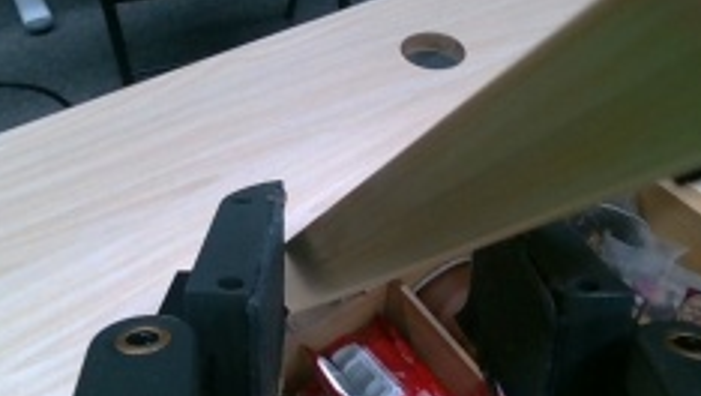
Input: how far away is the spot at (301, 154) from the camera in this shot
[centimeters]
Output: Approximately 41.9 centimeters.
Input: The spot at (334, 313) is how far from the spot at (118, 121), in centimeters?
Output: Approximately 25.2 centimeters.
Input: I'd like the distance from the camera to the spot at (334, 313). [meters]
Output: Approximately 0.255 meters.
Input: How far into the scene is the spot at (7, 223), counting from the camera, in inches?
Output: Approximately 14.5 inches.
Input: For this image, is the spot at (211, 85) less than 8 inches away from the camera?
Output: No.
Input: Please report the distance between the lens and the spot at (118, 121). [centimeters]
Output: Approximately 43.2 centimeters.
